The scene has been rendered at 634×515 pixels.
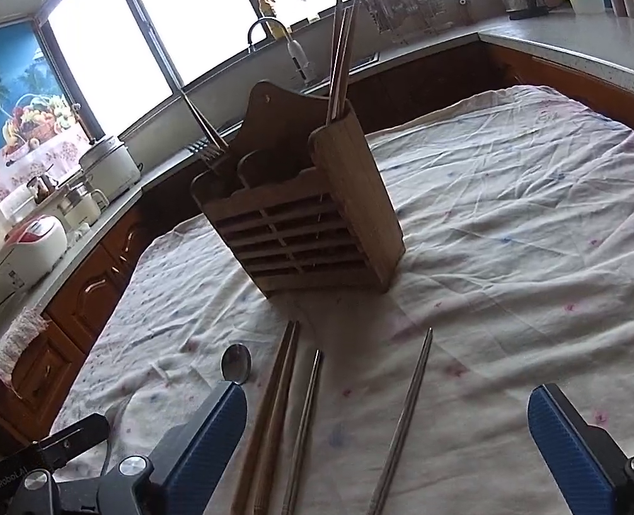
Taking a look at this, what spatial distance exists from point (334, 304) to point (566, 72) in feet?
1.950

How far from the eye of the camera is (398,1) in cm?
130.6

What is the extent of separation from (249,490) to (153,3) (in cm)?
239.7

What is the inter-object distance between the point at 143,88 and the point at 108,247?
124.3 cm

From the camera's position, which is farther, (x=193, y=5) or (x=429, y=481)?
(x=193, y=5)

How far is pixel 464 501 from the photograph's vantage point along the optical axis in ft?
0.491

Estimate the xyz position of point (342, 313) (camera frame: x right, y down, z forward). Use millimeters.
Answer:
(20, 45, 313)

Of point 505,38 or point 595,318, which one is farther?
point 505,38

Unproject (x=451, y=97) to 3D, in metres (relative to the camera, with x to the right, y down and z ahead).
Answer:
(0.429, -0.543, 1.165)

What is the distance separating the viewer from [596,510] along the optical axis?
0.053m

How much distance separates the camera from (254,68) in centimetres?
172.6

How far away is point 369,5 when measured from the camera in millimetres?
1340

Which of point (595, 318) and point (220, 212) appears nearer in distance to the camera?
point (595, 318)

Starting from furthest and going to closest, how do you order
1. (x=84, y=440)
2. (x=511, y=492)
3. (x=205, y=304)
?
(x=205, y=304)
(x=84, y=440)
(x=511, y=492)

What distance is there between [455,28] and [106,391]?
1.593 metres

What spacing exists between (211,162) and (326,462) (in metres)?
0.275

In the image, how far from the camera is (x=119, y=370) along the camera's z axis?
1.428 ft

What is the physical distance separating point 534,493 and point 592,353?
0.283 feet

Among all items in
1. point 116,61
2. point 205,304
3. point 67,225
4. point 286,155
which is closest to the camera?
point 286,155

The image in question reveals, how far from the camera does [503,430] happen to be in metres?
0.169

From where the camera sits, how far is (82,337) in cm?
108.0

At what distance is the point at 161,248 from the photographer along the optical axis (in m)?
0.725

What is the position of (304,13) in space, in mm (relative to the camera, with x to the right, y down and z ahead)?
(-111, -1179, 1621)
